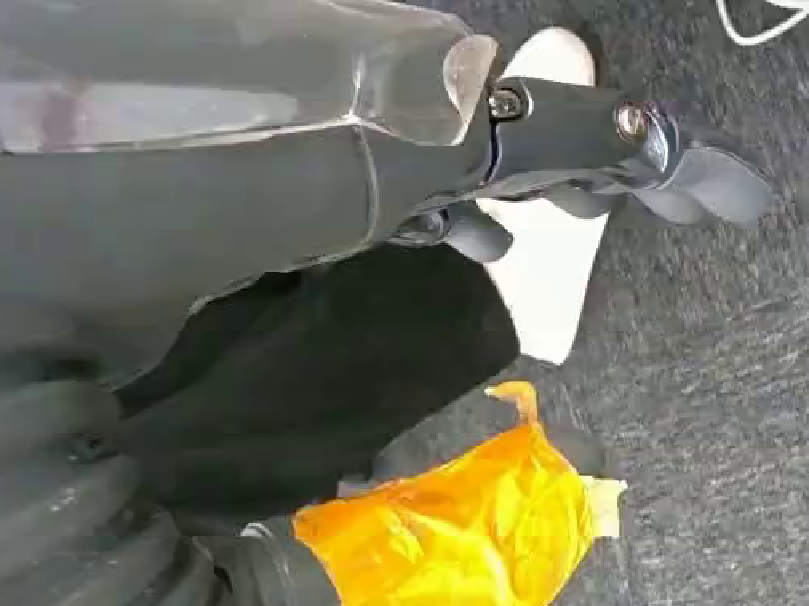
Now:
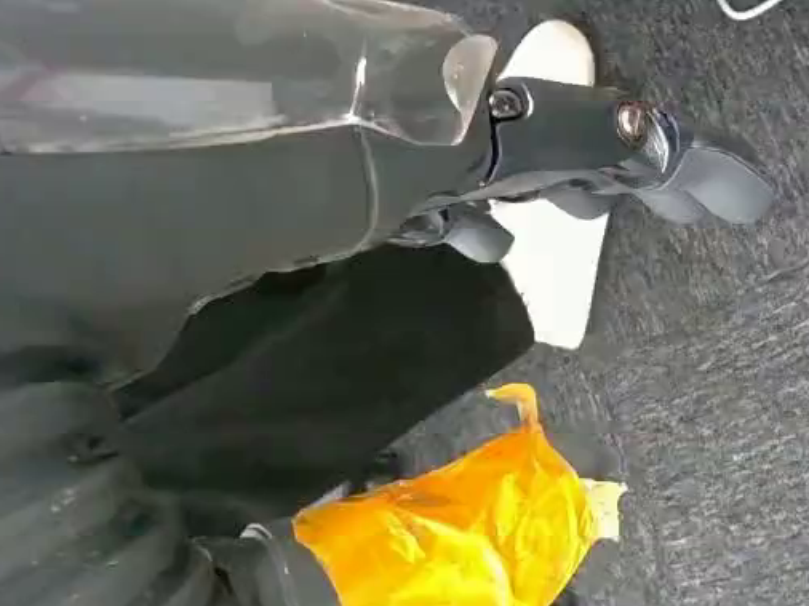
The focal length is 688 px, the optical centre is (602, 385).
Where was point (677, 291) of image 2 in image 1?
[664, 312]
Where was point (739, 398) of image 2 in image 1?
[721, 425]
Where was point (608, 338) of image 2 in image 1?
[593, 352]
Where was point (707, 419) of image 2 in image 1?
[687, 442]
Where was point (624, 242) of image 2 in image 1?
[615, 257]
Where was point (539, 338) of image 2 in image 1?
[524, 351]
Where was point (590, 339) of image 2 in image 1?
[576, 352]
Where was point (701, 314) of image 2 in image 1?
[687, 337]
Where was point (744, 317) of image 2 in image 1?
[730, 344]
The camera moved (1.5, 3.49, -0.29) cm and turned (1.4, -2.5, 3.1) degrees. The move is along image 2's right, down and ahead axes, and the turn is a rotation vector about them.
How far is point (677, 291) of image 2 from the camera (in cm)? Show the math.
Match in image 1: (664, 312)
Lens distortion: small
Corrected for the turn = (664, 312) rotated by (-1.4, 2.5, -3.1) degrees = (691, 325)
Shift in y = 325 - 291 = 34 px
Pixels from centre = 325 - 385 = -60 px
Depth = (focal length * move down - pixels from centre * move ahead) / shift = (688 * 3.49 - (-60) * (-0.29)) / 34 = (2401.12 - 17.4) / 34 = 2383.72 / 34 = 70.1 cm
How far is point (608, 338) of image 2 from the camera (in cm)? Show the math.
Match in image 1: (593, 352)
Lens distortion: small
Corrected for the turn = (593, 352) rotated by (-1.4, 2.5, -3.1) degrees = (622, 369)
Shift in y = 369 - 338 = 31 px
Pixels from centre = 369 - 385 = -16 px
Depth = (focal length * move down - pixels from centre * move ahead) / shift = (688 * 3.49 - (-16) * (-0.29)) / 31 = (2401.12 - 4.64) / 31 = 2396.48 / 31 = 77.3 cm
